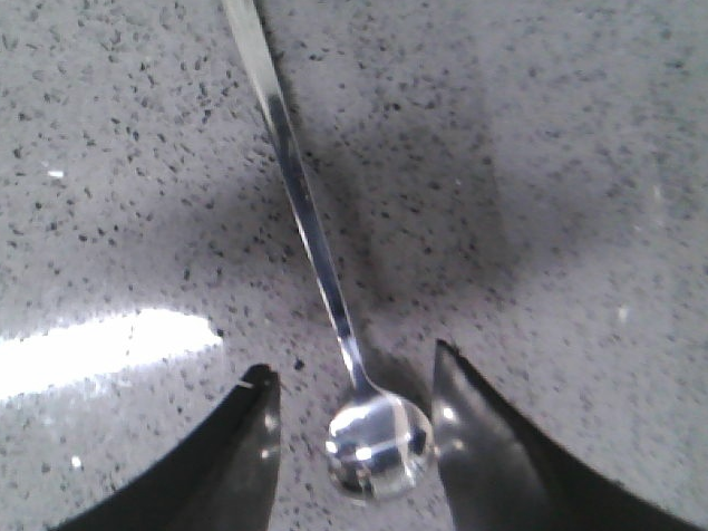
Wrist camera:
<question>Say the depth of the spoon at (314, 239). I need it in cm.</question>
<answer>The spoon at (314, 239) sits about 17.1 centimetres away.</answer>
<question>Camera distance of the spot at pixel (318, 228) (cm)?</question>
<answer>17.1 centimetres from the camera.</answer>
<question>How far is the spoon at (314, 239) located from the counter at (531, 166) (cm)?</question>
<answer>I get 7.5 centimetres.</answer>
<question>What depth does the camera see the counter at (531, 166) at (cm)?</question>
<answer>Looks like 18.0 centimetres.</answer>
